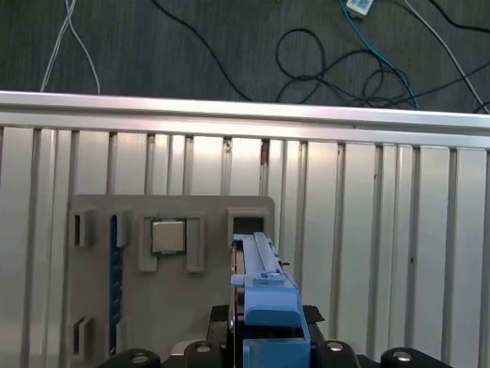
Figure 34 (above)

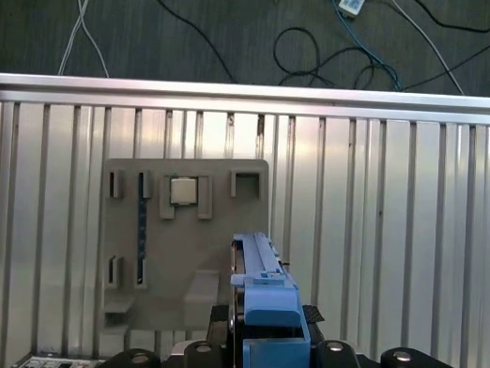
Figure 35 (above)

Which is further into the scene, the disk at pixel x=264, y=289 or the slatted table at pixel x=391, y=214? the slatted table
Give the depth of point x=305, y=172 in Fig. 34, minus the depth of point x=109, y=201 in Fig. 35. -7.7cm
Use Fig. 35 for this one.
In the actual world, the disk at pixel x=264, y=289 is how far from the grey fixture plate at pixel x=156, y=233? 35.9cm
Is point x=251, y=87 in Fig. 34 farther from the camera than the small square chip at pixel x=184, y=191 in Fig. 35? yep
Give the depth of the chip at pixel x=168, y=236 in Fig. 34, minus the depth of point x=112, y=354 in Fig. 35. -10.6cm
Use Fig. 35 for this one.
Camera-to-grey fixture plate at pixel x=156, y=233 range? 47.2cm
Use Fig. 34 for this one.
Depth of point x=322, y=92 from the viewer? 124.8cm
